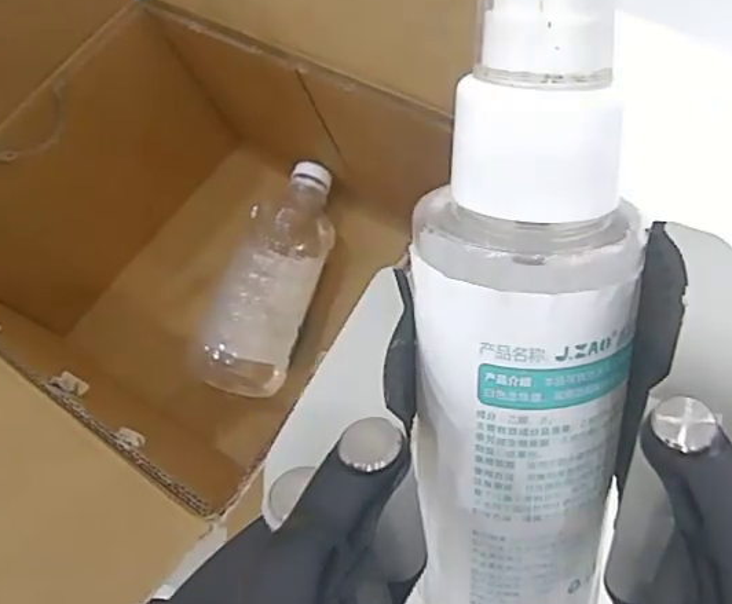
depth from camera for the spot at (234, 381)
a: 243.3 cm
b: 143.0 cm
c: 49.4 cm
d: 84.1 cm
c
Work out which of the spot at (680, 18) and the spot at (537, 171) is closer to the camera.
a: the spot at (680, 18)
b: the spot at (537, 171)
b
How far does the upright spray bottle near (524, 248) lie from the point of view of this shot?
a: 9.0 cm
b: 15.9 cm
a
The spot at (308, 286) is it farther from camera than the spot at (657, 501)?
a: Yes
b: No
a
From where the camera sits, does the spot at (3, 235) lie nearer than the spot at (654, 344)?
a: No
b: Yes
a
